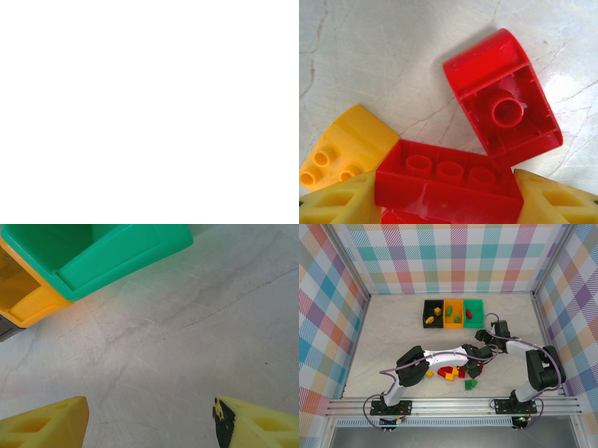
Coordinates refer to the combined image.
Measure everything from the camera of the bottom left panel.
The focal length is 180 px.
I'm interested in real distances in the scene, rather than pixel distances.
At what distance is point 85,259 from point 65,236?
0.186 feet

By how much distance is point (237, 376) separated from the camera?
0.111 metres

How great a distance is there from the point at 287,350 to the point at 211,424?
6.5 centimetres

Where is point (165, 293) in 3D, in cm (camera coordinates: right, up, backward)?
(1.4, 3.4, -14.2)

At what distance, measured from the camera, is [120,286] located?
173 millimetres

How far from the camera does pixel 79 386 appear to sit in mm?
215

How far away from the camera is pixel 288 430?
0.205ft

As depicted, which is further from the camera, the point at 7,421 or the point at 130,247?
the point at 130,247

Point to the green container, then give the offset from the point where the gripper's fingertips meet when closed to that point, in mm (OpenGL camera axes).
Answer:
[117, 256], offset (-21, 88, -28)

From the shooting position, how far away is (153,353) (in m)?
0.150

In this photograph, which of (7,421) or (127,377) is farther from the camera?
(127,377)

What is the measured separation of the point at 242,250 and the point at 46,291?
16.0cm

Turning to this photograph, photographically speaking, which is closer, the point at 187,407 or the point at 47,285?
the point at 187,407

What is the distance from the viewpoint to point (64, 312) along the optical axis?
235 mm

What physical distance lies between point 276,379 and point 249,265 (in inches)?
2.63

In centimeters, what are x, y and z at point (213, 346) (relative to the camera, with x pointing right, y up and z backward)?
(4.3, -0.6, -12.0)

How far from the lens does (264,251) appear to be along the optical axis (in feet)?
0.336

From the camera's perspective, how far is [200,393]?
12.5 cm
